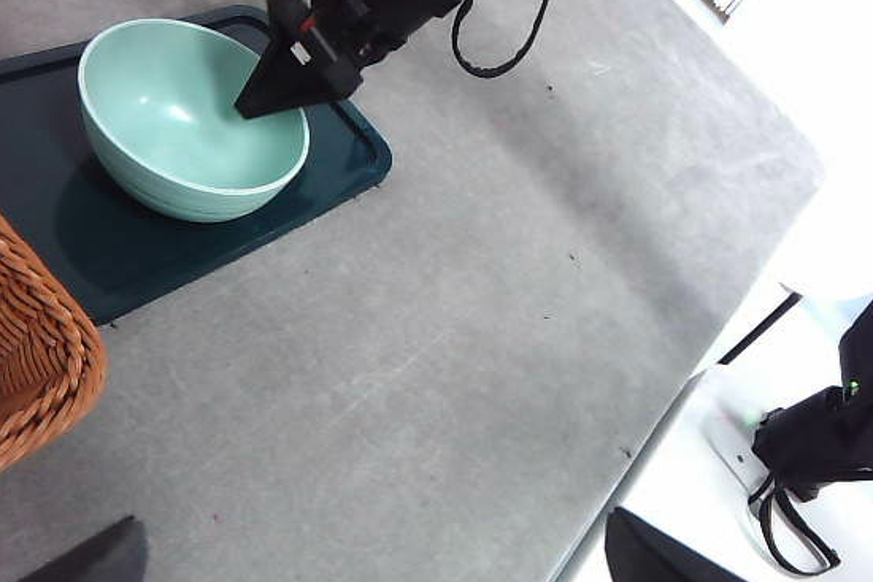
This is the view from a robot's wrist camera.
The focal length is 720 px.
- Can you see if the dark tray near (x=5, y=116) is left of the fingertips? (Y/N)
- Y
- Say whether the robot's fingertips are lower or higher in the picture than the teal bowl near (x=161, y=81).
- The robot's fingertips are lower in the picture.
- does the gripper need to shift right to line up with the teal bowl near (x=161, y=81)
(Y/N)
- N
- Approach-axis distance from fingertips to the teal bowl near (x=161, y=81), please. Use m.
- 0.344 m.
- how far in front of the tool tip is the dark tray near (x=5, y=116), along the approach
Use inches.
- 12.1 in or so.
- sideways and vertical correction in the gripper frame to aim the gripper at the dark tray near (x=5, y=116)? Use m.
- Move the gripper 0.203 m to the left and 0.057 m up.
